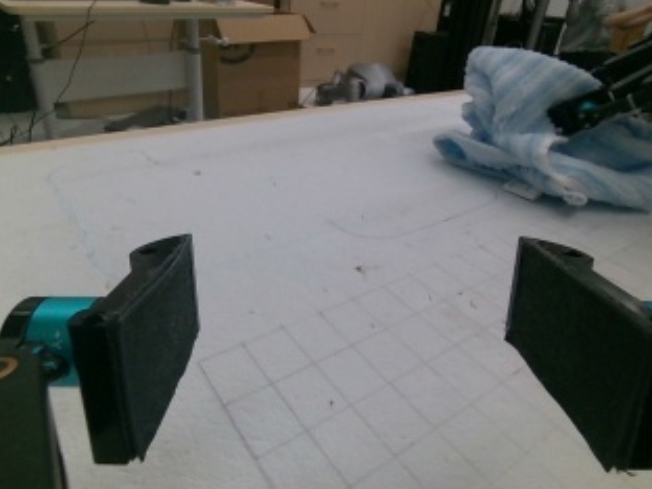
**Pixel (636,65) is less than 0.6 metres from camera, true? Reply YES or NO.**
YES

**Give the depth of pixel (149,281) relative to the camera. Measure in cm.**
8.2 centimetres

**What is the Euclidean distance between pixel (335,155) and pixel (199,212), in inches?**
5.6 inches

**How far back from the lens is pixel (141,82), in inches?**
70.0 inches

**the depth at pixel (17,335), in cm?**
7.6 centimetres

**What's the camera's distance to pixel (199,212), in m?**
0.282 metres

